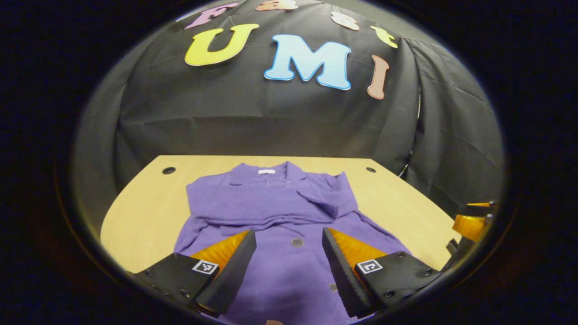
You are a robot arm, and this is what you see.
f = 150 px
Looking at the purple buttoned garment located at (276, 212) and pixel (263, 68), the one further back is pixel (263, 68).
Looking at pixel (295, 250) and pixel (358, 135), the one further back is pixel (358, 135).
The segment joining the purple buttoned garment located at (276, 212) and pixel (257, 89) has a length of 21.3 in.
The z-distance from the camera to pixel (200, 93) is 18.9 in.
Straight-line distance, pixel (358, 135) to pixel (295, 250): 28.6 in.
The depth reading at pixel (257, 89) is 20.5 in.
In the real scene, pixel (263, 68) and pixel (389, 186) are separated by 31.0 in, point to point.
